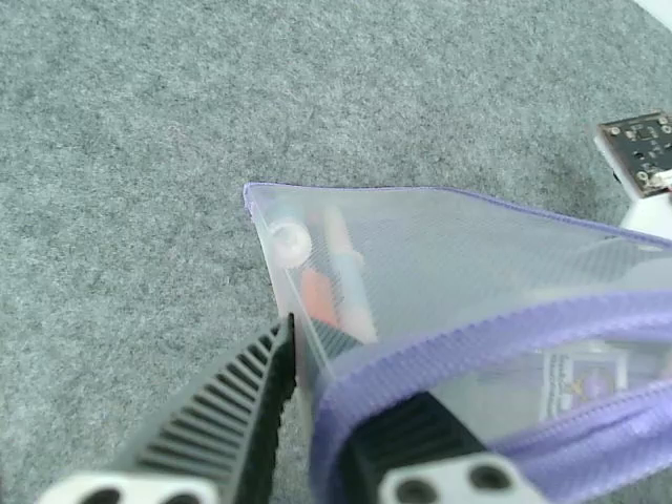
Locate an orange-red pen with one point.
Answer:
(317, 296)

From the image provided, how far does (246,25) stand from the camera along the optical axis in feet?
0.947

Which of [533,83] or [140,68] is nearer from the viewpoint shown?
[140,68]

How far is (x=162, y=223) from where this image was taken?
0.260 meters

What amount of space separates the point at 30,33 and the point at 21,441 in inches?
8.36

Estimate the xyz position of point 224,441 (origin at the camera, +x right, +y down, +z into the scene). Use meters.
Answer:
(-0.020, 0.034, 0.086)

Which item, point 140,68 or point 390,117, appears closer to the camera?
point 140,68

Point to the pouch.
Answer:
[453,253]

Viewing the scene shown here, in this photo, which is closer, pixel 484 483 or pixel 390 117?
pixel 484 483

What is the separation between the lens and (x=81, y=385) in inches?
9.39

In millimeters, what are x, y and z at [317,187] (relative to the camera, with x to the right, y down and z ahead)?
(-10, -39, 286)

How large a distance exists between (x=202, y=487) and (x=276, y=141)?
0.236m

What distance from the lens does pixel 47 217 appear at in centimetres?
24.5

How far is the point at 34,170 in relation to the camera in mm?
247

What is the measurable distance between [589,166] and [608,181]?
18mm

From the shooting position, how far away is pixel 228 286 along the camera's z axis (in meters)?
0.264

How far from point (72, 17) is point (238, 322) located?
0.193 m

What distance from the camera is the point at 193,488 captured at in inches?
2.77

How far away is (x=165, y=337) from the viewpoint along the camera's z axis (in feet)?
0.827
